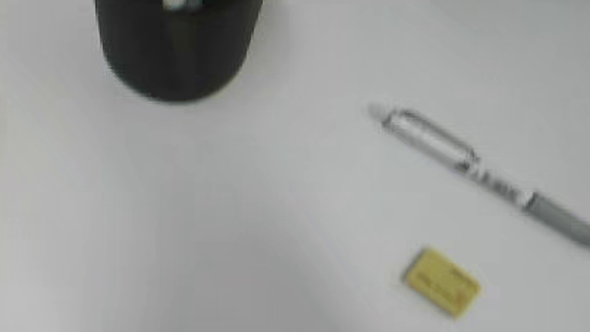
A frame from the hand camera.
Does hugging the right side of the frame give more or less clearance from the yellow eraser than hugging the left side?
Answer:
less
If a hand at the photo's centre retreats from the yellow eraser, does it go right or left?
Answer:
left
